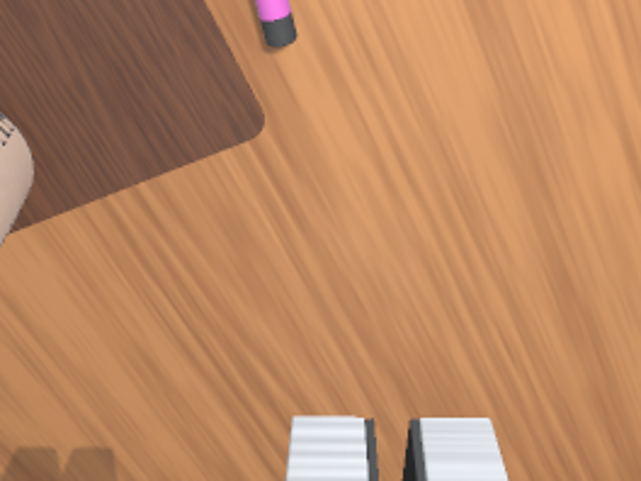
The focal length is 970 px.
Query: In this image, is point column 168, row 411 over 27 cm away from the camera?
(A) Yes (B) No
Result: (A) Yes
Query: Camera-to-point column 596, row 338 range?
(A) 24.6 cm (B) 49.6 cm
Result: (B) 49.6 cm
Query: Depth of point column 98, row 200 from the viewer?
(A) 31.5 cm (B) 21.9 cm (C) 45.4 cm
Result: (C) 45.4 cm
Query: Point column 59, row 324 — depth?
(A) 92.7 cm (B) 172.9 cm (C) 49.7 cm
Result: (C) 49.7 cm
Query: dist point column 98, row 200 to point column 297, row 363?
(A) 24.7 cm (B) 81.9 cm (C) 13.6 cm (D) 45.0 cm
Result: (C) 13.6 cm
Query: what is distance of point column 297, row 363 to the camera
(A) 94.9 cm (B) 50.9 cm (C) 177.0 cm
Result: (B) 50.9 cm
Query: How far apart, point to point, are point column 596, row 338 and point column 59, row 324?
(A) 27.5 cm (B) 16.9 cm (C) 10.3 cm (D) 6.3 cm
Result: (A) 27.5 cm
